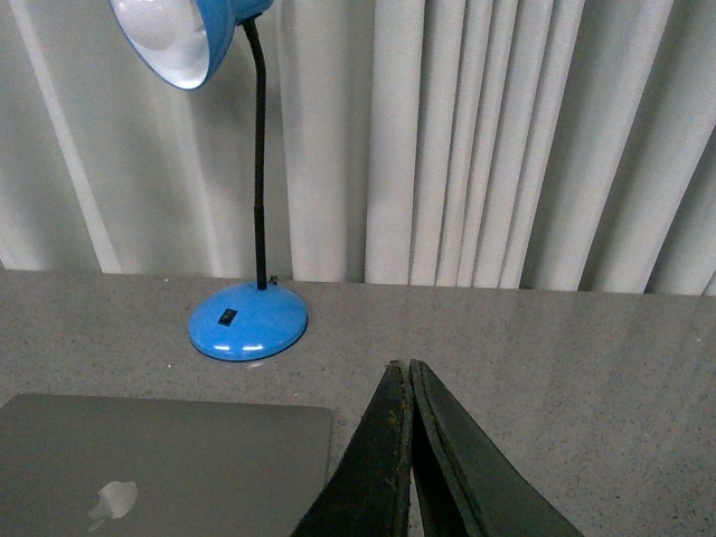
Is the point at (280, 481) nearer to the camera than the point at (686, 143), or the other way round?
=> point at (280, 481)
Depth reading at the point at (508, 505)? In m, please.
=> 0.06
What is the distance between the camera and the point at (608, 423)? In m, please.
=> 0.42
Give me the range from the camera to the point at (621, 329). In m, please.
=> 0.54
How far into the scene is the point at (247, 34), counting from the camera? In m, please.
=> 0.41
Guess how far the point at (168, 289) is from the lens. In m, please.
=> 0.61
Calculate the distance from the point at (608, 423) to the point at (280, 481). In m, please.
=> 0.31
